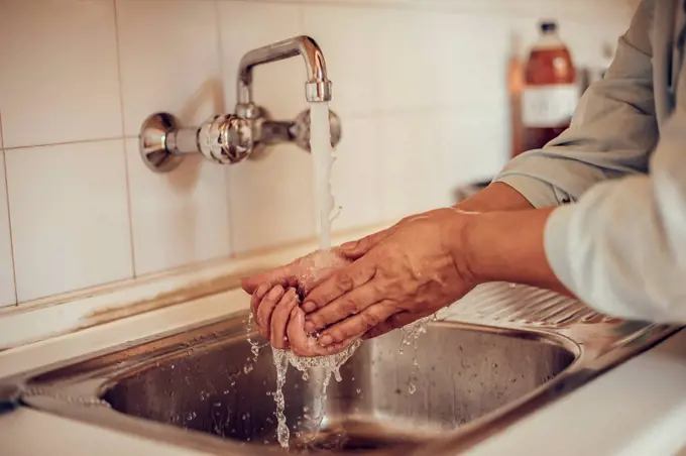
the sink basin at pixel x=353, y=400 depth value:
1.3 metres.
the sink basin at pixel x=353, y=400 → the wall-mounted tap at pixel x=246, y=117 length:
0.3 metres.
spatial distance the spot at pixel x=582, y=149 to the spot at pixel x=138, y=262:
0.4 metres.
